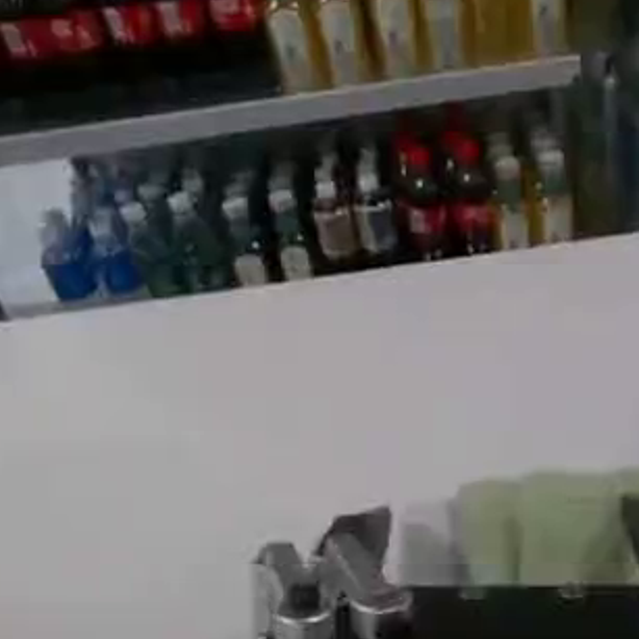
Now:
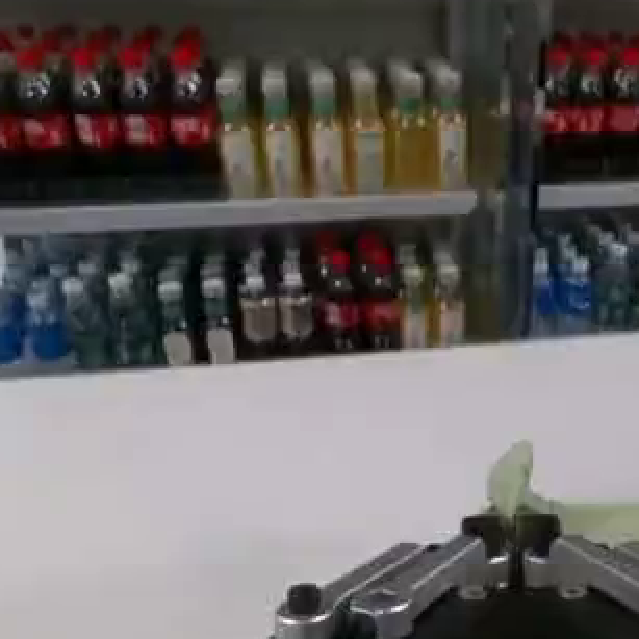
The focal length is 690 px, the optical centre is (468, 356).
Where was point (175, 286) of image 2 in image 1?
[241, 202]
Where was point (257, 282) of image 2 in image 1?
[328, 189]
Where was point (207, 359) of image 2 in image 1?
[280, 281]
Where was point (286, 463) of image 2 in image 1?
[273, 450]
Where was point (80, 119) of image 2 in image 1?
[109, 13]
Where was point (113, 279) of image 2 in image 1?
[174, 200]
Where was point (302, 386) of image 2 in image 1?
[318, 321]
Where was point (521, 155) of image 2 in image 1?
[635, 0]
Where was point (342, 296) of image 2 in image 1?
[426, 199]
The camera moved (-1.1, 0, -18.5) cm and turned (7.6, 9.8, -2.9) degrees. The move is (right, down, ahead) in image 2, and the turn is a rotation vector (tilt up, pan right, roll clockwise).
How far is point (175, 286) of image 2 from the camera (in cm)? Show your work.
In image 1: (241, 202)
Lens distortion: small
Corrected for the turn = (241, 202) rotated by (-7.6, -9.8, 2.9) degrees = (114, 273)
Parallax in x = 114 - 175 = -61 px
Pixels from centre = 114 - 468 = -354 px
Depth = (focal length * move right - pixels from centre * move ahead) / parallax = (690 * (-1.1) - (-354) * (-18.5)) / (-61) = (-759 - 6549) / (-61) = -7308 / (-61) = 119.8 cm
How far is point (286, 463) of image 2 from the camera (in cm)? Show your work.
In image 1: (273, 450)
Lens distortion: small
Corrected for the turn = (273, 450) rotated by (-7.6, -9.8, 2.9) degrees = (122, 541)
Parallax in x = 122 - 286 = -164 px
Pixels from centre = 122 - 468 = -346 px
Depth = (focal length * move right - pixels from centre * move ahead) / parallax = (690 * (-1.1) - (-346) * (-18.5)) / (-164) = (-759 - 6401) / (-164) = -7160 / (-164) = 43.7 cm
